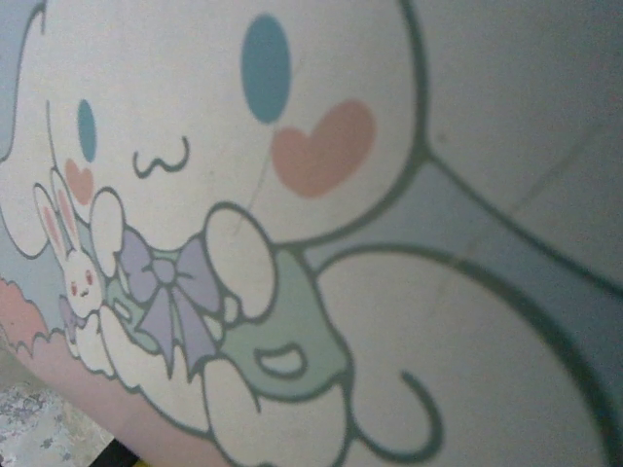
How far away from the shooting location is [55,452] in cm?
51.9
